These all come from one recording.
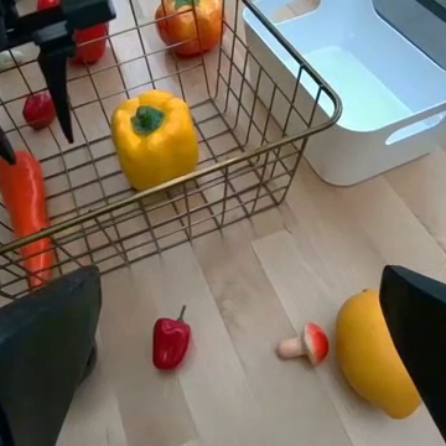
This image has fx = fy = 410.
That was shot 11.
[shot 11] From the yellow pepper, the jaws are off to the right as seen in the photo.
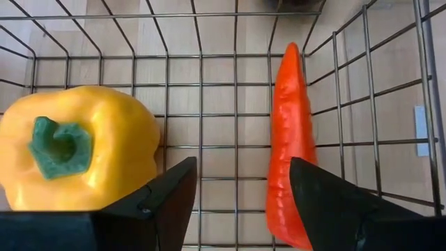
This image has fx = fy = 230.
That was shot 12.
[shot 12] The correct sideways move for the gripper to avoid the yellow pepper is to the right.
